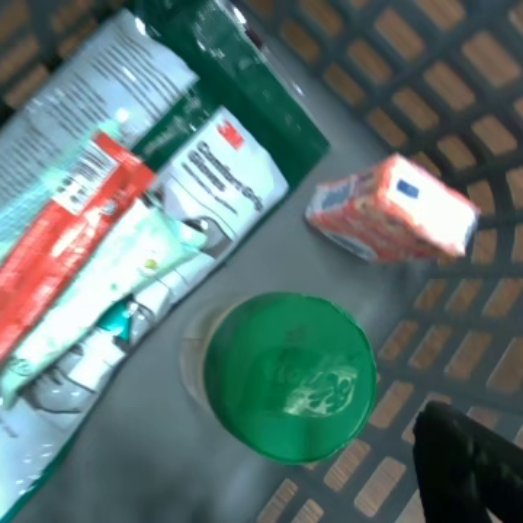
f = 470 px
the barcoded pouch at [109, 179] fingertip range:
6 inches
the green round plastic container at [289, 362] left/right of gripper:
Right
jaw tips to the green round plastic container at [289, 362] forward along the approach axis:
2 inches
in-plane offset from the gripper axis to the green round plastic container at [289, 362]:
1 inch to the right, then 1 inch down
